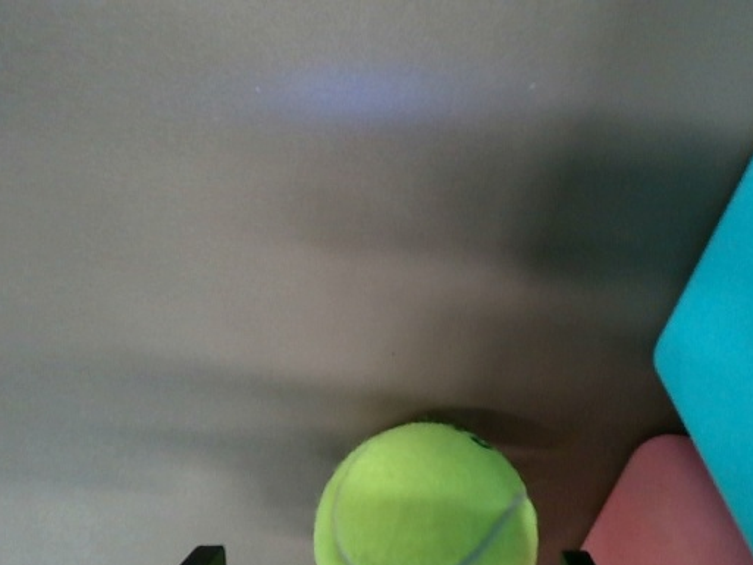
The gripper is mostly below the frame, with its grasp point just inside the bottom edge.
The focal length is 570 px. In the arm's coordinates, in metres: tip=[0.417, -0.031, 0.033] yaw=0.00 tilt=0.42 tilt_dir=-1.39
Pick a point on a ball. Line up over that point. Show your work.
Ball: pixel (424, 537)
Going straight down, the gripper lands at: (397, 561)
Gap right in the image ~ 0.007 m
Gap up in the image ~ 0.020 m
Image right, in the arm's axes = (cos(yaw), sin(yaw)) = (cos(0.00), sin(0.00)) = (1.000, 0.000)
Image up, in the arm's axes = (-sin(yaw), cos(yaw)) = (0.000, 1.000)
Move = gap right * image right + gap up * image up = 0.007 * (1.000, 0.000) + 0.020 * (0.000, 1.000) = (0.007, 0.020) m
Goal = tip + move = (0.417, -0.031) + (0.007, 0.020) = (0.424, -0.011) m
Length of the move = sqrt(0.007**2 + 0.020**2) = 0.021 m
Lined up before the move (within 0.02 m)? 0.021 >= 0.02, so no
